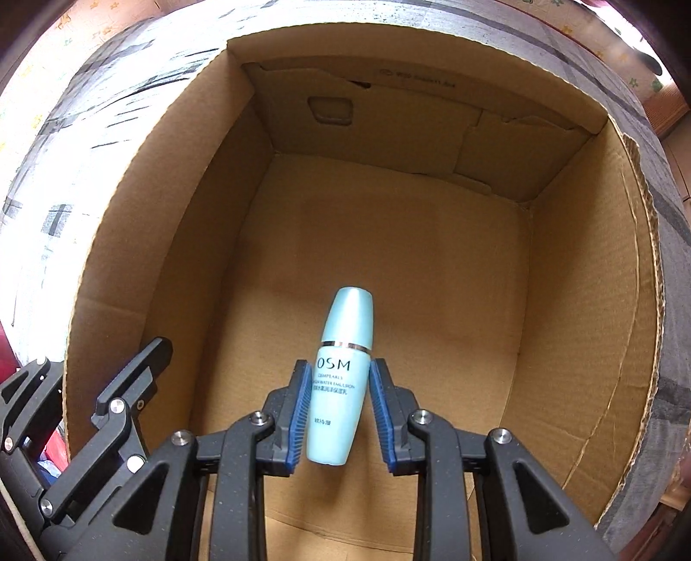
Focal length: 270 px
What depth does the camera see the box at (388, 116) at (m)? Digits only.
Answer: 0.131
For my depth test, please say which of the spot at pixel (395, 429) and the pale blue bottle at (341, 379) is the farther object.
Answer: pale blue bottle at (341, 379)
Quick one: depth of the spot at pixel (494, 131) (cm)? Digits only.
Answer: 11.2
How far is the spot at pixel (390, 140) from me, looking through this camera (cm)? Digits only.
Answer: 15.1
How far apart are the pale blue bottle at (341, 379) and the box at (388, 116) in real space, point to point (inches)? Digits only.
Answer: 5.9
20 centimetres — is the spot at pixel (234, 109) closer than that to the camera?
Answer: yes
